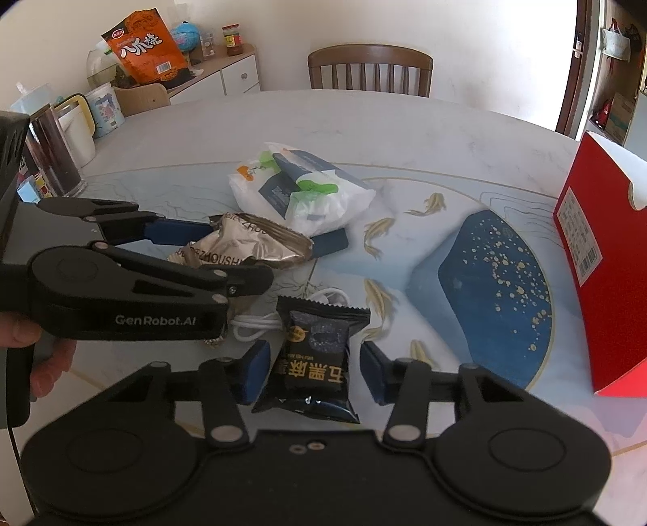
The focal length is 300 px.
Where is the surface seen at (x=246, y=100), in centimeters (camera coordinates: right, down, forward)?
(-13.8, -34.5, 51.1)

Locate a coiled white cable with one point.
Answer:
[259,324]

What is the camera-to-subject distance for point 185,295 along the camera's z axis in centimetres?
11.2

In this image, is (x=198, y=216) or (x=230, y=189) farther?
(x=230, y=189)

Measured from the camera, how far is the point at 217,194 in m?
0.301

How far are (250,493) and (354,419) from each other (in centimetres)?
10.8

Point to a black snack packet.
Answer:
(316, 344)

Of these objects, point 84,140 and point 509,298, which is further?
point 84,140

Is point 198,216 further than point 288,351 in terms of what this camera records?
Yes

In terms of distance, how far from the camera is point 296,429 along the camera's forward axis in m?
0.151

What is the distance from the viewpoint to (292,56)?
37.72 inches

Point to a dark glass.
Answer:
(53, 154)

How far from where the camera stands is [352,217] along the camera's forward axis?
24.0 cm

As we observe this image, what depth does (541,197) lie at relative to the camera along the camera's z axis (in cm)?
27.0

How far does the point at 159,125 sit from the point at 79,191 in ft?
0.747

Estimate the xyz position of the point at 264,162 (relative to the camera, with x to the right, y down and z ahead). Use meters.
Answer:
(-0.047, -0.102, 0.256)

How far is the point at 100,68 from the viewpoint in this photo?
0.534 m

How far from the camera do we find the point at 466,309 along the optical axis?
0.192 meters

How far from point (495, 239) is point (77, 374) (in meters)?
0.371

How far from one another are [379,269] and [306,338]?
0.304ft
